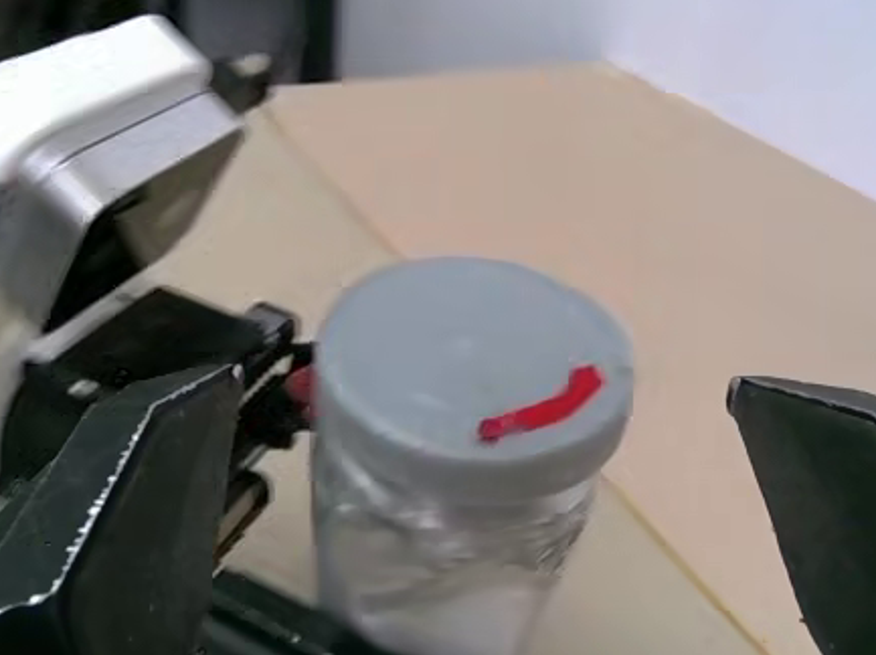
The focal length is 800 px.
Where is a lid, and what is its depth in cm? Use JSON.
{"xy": [435, 348], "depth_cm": 12.4}
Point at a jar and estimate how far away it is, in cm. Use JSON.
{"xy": [472, 395], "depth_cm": 11.7}
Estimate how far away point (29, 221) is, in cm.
12.8
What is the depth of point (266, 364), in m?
0.176
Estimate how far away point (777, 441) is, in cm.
9.2
